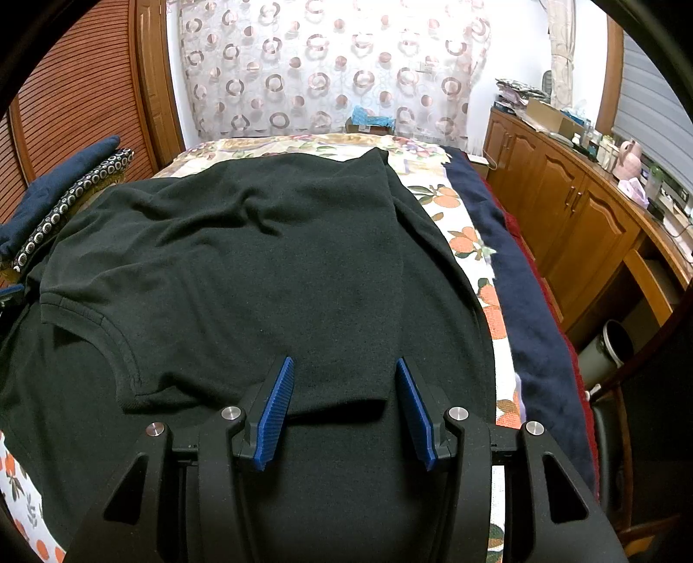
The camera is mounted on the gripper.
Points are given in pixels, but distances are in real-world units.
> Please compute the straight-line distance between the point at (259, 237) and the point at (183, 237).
70 mm
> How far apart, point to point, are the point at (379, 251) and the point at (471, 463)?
115 mm
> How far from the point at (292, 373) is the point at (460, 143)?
1985 mm
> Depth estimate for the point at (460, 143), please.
1543 mm
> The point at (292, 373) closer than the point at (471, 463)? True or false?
false
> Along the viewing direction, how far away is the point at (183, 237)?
175 mm
